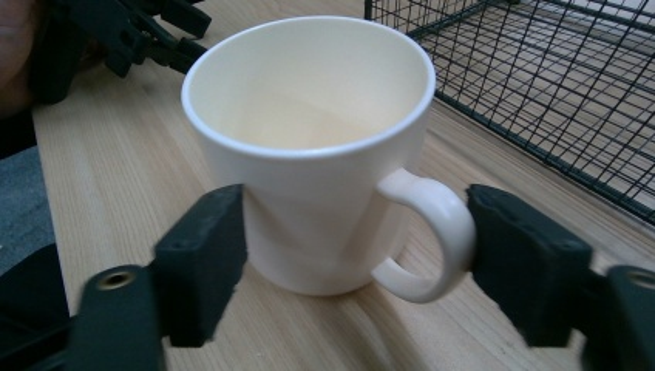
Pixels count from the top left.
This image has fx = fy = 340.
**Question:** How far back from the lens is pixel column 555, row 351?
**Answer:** 13.2 cm

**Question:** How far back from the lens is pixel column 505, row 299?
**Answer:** 7.8 cm

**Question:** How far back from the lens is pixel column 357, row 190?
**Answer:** 9.5 cm

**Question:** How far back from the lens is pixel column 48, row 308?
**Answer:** 24.3 cm

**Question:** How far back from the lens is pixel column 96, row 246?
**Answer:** 18.0 cm

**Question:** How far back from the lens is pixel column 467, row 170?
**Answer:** 19.8 cm

